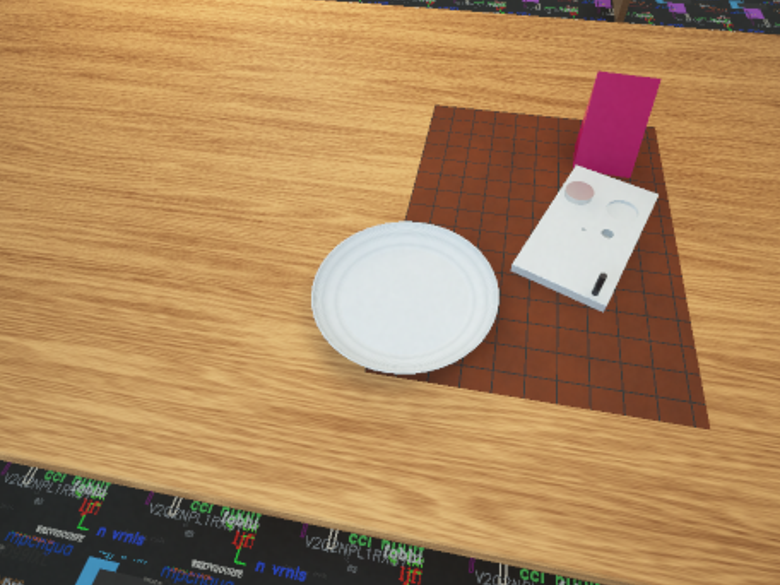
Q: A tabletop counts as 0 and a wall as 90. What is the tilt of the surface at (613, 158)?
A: around 65°
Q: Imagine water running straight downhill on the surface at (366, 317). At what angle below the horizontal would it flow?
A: around 0°
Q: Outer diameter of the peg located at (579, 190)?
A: around 3.2 cm
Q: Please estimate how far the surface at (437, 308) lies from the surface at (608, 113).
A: around 32.0 cm
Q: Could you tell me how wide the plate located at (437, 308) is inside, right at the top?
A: around 18.0 cm
